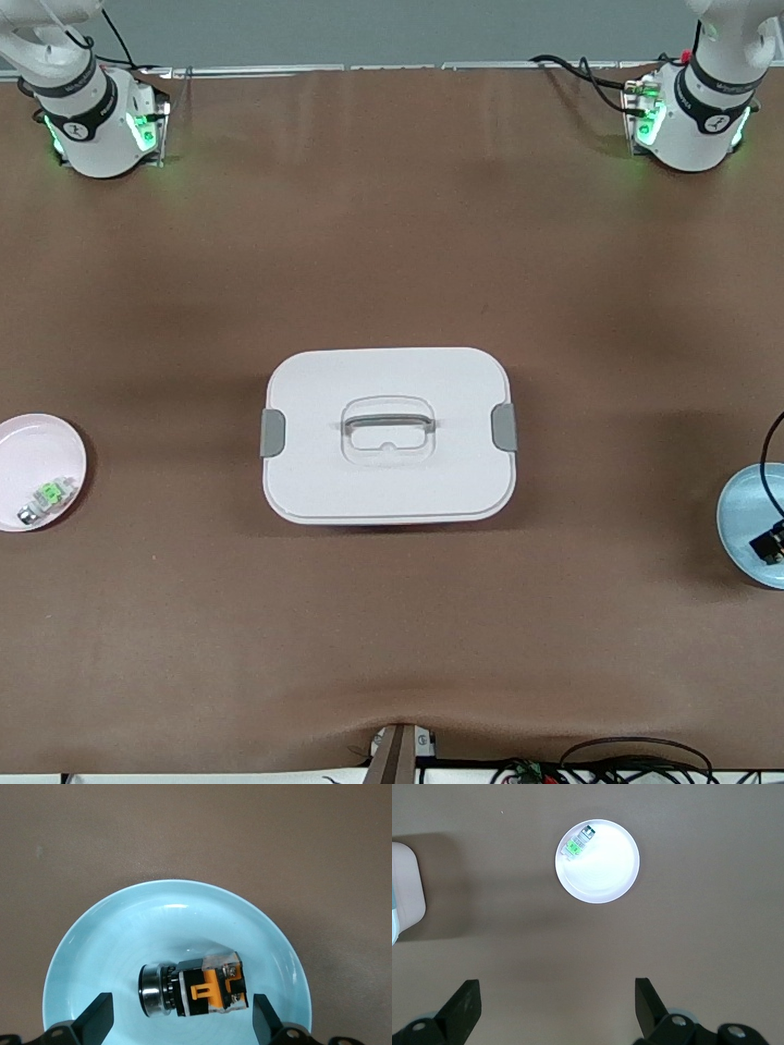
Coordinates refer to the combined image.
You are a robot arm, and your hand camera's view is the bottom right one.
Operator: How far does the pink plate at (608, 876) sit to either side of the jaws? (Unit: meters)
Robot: Roughly 0.090 m right for the pink plate at (608, 876).
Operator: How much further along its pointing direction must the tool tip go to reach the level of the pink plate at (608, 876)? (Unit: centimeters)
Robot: Around 43.8 cm forward.
